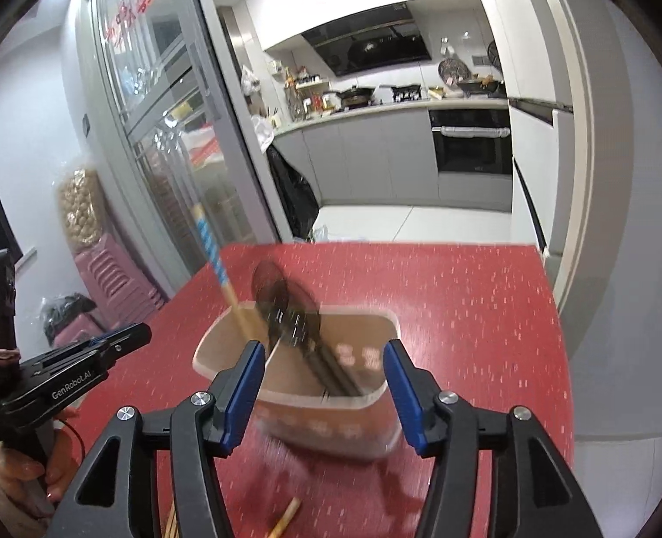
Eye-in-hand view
* **distance camera to the point at (152, 420):** 0.06 m
* **distance camera to the point at (423, 214):** 1.78 m
* **distance camera to the point at (450, 192):** 1.69 m
* **distance camera to the point at (478, 93):** 1.26 m
* **distance camera to the point at (488, 477):** 0.15 m
* **distance camera to the point at (406, 121):** 1.54 m
